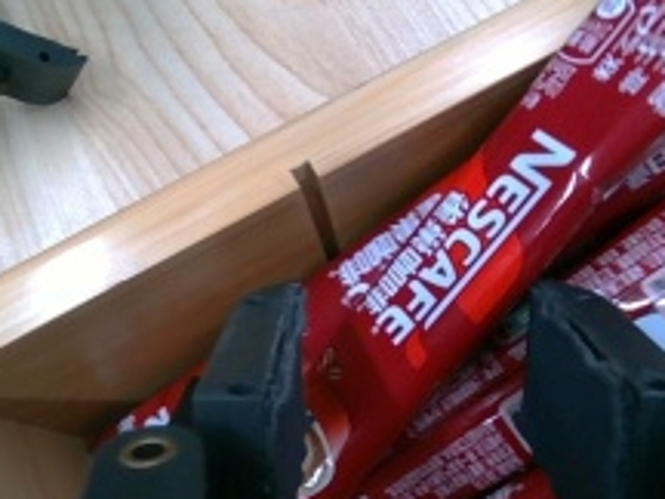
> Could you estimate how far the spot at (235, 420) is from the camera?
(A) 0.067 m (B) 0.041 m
A
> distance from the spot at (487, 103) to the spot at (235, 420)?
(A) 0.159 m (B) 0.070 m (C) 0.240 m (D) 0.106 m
B
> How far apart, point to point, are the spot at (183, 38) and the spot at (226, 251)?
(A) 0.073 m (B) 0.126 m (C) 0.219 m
B
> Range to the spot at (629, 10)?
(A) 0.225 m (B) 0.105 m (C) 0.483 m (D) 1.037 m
B
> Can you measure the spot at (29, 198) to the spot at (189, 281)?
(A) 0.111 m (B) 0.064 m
A
